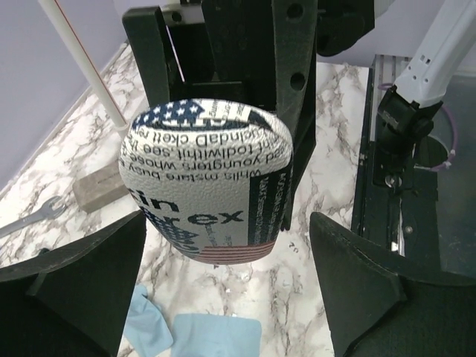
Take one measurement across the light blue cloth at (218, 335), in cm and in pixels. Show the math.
Actual span ~ 13.5 cm
Edges: (172, 335), (260, 335)
Span in pixels = 260 - 172 = 88 px
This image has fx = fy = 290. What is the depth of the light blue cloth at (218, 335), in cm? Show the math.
Depth = focal length * actual span / span in pixels = 290 * 13.5 / 88 = 44.5 cm
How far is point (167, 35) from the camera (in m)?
0.163
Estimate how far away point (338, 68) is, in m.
0.755
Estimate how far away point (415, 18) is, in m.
0.663
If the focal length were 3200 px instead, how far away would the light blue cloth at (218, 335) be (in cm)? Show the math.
Depth = focal length * actual span / span in pixels = 3200 * 13.5 / 88 = 490.9 cm
